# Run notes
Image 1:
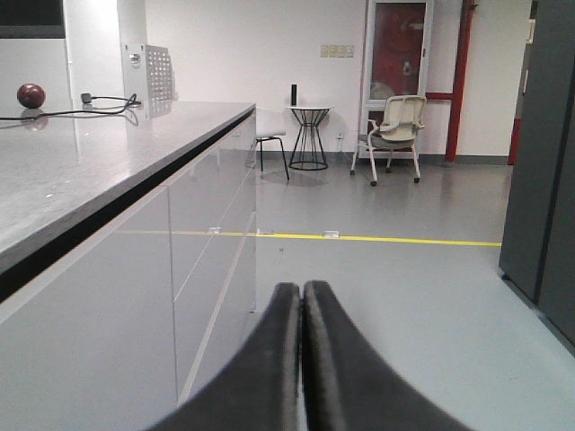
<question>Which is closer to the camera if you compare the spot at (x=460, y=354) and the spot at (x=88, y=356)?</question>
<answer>the spot at (x=88, y=356)</answer>
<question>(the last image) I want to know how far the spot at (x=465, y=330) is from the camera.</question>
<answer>around 1.95m</answer>
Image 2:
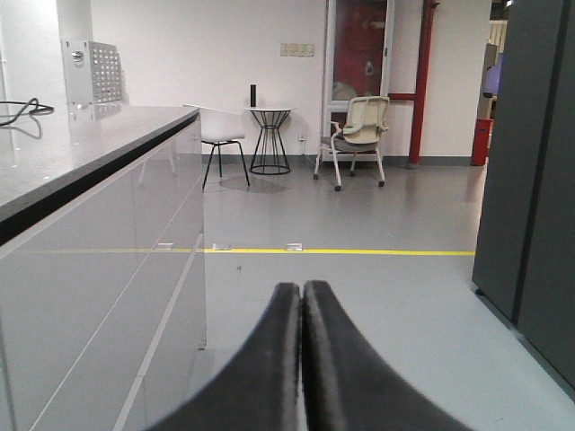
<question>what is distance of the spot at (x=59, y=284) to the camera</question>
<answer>around 0.53m</answer>
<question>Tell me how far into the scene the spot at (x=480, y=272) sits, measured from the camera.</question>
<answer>around 2.22m</answer>
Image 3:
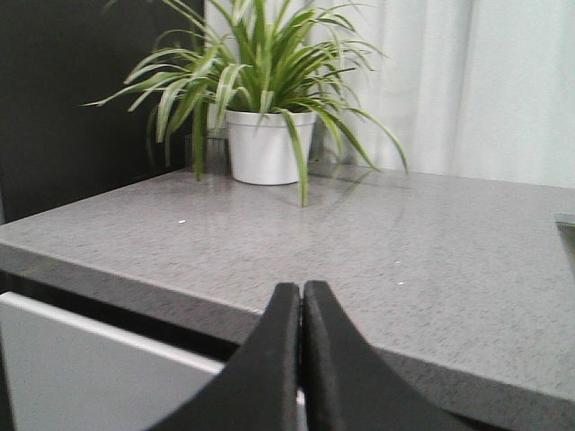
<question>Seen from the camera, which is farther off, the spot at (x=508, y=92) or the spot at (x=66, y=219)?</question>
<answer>the spot at (x=508, y=92)</answer>
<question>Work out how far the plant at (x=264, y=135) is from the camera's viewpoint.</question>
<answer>around 0.76m</answer>
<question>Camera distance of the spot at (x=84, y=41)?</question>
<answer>around 0.74m</answer>
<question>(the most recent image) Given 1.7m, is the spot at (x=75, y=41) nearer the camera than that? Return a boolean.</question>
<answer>true</answer>
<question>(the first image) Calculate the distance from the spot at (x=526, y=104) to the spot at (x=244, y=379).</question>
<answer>around 2.53m</answer>
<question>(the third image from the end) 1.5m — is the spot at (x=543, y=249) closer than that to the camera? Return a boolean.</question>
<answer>false</answer>
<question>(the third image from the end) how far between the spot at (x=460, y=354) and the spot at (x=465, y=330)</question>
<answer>around 0.19m</answer>
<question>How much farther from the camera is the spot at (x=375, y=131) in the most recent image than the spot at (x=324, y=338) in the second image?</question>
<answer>0.87m</answer>
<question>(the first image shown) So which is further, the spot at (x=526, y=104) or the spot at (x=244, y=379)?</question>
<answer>the spot at (x=526, y=104)</answer>
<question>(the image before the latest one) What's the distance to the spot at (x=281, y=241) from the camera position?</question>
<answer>around 2.95m</answer>
